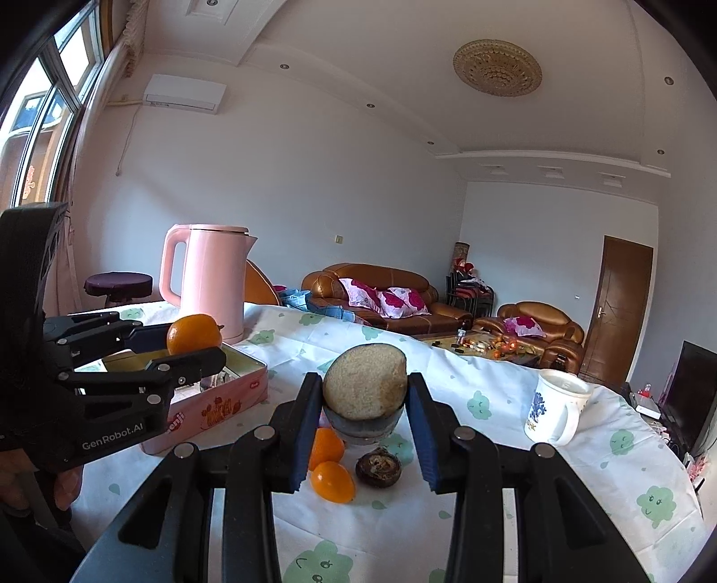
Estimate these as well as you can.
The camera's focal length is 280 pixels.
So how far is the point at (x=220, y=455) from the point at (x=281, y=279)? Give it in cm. Straight line: 285.7 cm.
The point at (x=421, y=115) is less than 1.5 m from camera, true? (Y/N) N
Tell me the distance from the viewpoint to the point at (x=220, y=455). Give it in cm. I'd estimate 6.4 cm.
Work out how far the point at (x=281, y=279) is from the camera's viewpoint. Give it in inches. Close to 109.6 in.
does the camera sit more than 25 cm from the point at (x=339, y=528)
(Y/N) N
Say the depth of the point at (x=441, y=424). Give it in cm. The point at (x=441, y=424) sits about 7.7 cm away.
